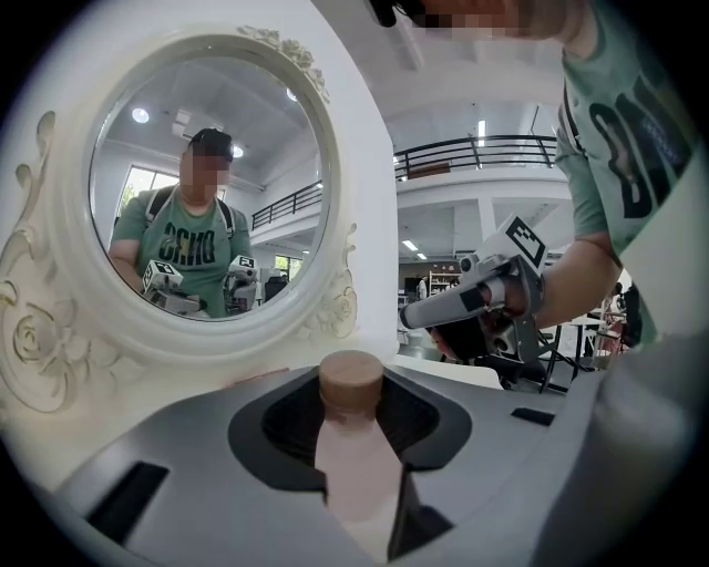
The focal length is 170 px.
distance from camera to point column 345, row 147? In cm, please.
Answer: 41
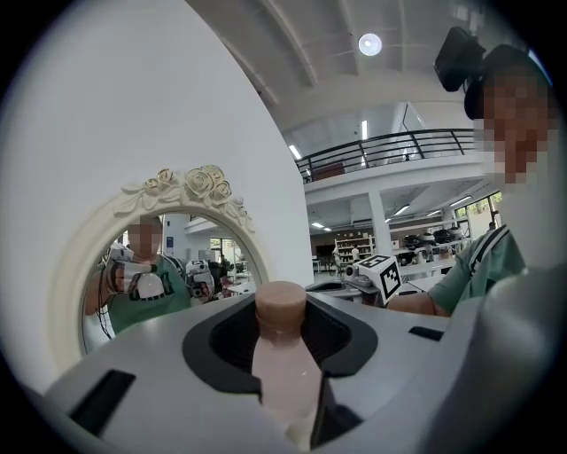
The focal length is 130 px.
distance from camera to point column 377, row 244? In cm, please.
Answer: 220
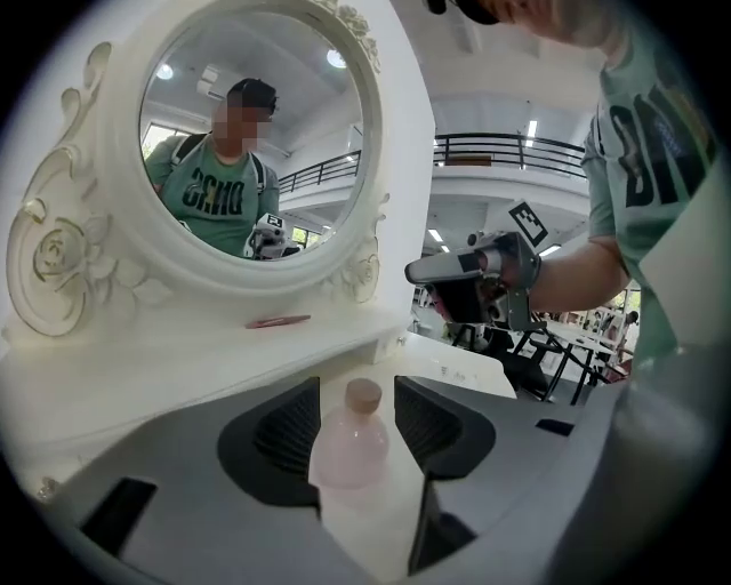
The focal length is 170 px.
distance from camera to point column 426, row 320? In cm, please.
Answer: 318
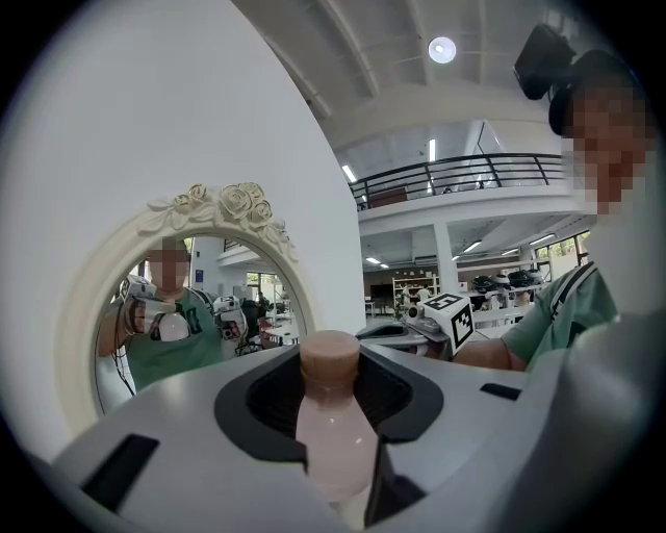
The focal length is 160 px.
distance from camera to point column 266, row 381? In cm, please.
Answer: 6
